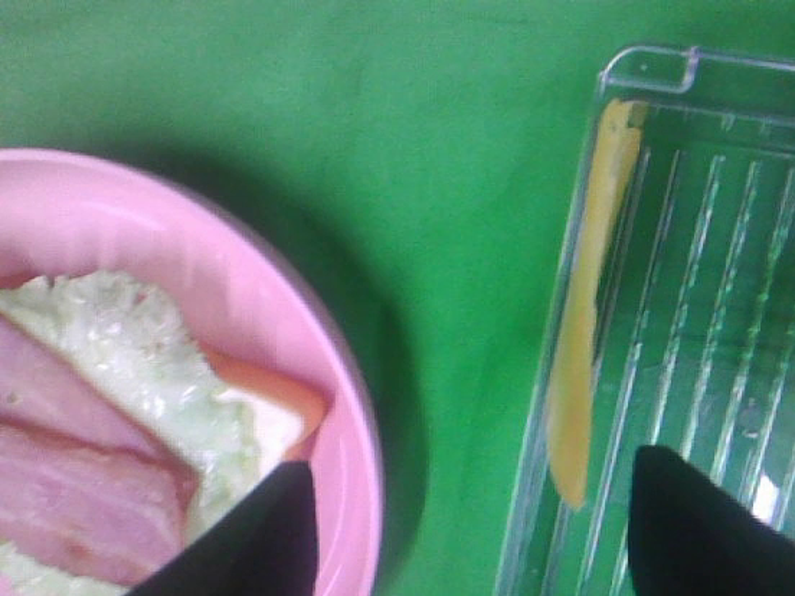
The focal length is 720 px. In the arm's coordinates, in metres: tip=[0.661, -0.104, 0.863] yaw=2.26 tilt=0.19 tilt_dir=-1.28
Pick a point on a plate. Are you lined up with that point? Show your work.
Plate: pixel (78, 215)
Spot straight below the gripper: (517, 314)
Gap right in the image ≈ -0.142 m
Gap up in the image ≈ 0.028 m
Image right, in the arm's axes = (cos(yaw), sin(yaw)) = (cos(2.26), sin(2.26)) = (-0.636, 0.772)
Image up, in the arm's axes = (-sin(yaw), cos(yaw)) = (-0.772, -0.636)
Move = gap right × image right + gap up × image up = -0.142 × (-0.636, 0.772) + 0.028 × (-0.772, -0.636) = (0.069, -0.127) m
Target = tip + move = (0.661, -0.104) + (0.069, -0.127) = (0.730, -0.231) m
Distance to move = √(0.069² + (-0.127)²) = 0.145 m
Lined up (within 0.02 m)? 0.145 ≥ 0.02, so no
